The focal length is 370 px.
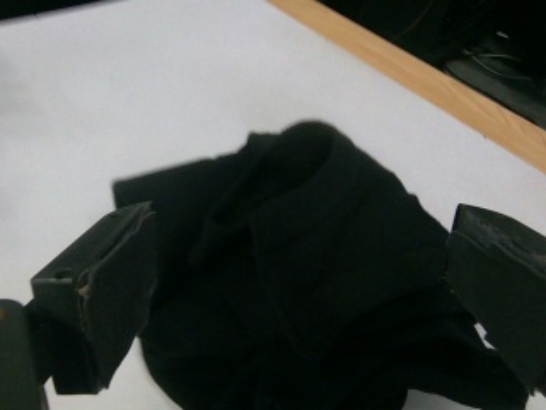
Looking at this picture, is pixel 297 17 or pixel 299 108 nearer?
pixel 299 108

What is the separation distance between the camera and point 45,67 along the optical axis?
0.336m

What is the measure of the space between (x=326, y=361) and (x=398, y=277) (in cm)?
4.4

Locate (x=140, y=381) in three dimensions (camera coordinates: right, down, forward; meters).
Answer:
(-0.065, 0.087, 0.180)

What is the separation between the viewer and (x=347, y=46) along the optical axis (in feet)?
1.485

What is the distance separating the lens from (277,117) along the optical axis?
32.1cm

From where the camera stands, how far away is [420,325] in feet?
0.495

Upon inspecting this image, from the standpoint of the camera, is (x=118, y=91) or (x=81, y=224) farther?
(x=118, y=91)

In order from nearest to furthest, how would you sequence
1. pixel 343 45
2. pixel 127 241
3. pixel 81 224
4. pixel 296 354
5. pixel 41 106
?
pixel 127 241 < pixel 296 354 < pixel 81 224 < pixel 41 106 < pixel 343 45

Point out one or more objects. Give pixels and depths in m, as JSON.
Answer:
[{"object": "cloth", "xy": [304, 257], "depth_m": 0.151}]

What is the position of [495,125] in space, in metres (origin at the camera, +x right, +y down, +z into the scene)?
(0.226, -0.081, 0.380)

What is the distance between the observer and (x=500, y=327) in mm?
77

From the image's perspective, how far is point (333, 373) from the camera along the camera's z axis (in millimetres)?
147

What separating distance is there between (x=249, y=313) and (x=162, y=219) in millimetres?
67

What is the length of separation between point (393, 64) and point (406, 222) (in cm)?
33.2

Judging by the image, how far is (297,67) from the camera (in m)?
0.374

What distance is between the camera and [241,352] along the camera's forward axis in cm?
16.4

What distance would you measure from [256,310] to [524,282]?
0.120 m
